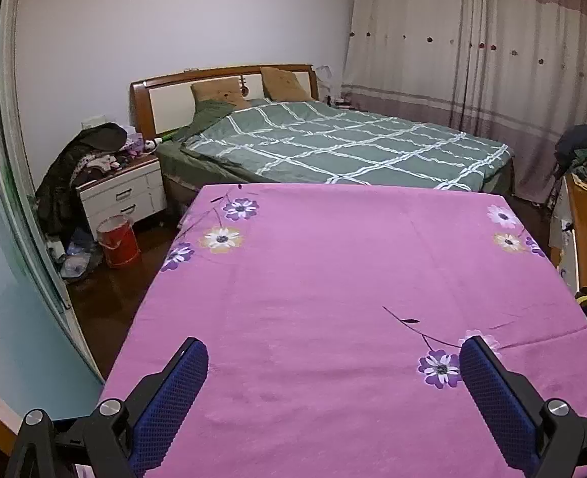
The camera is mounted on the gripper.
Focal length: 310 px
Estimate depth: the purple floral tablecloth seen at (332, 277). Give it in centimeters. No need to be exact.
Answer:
Around 39 cm.
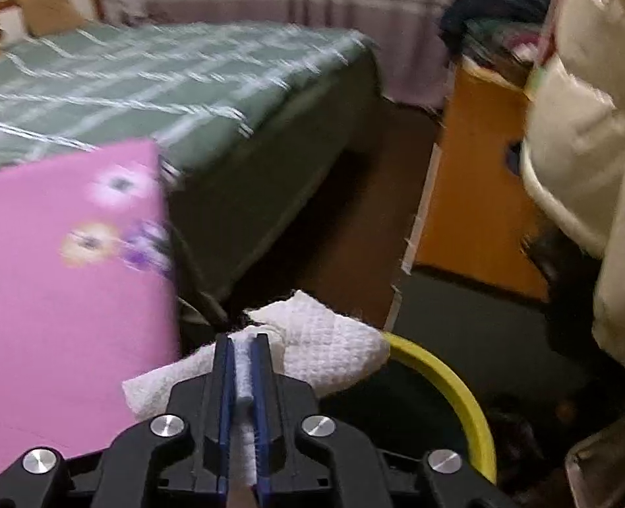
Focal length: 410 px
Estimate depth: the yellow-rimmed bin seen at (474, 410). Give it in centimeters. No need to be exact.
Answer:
Around 29 cm.
